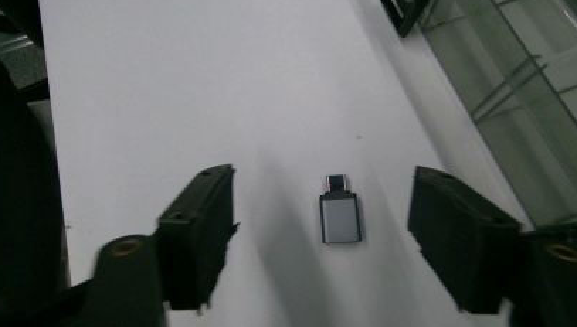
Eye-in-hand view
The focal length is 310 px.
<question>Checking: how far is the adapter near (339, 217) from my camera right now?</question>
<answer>Approximately 116 mm.</answer>
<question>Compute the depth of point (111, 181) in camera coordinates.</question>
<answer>It's about 138 mm away.</answer>
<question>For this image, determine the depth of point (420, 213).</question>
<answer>Estimated at 88 mm.</answer>
